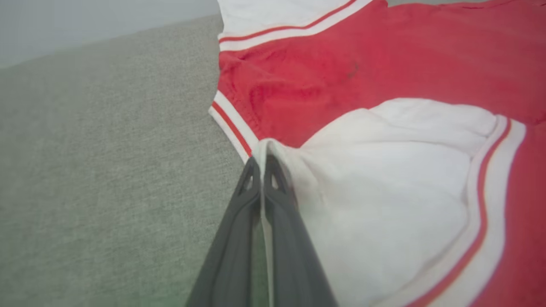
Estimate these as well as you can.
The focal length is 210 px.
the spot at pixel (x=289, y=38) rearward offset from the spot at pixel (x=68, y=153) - 43 mm.
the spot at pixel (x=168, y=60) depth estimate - 189 mm.
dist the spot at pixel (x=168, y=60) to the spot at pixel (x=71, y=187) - 127 mm.
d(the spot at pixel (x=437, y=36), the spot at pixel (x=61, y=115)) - 332 mm.
